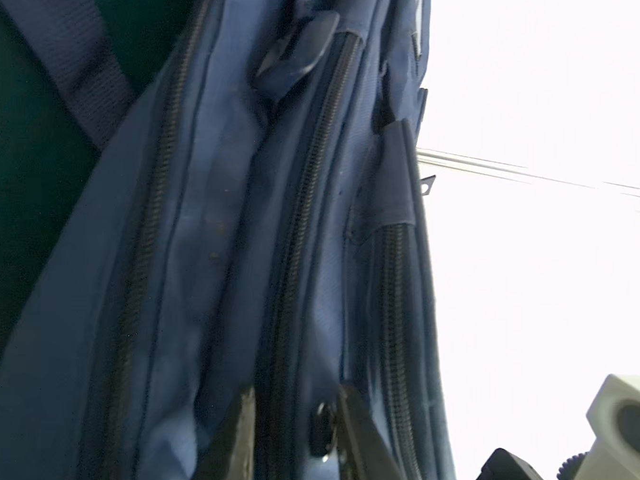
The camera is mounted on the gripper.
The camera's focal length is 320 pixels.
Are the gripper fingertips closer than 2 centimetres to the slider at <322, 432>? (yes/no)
yes

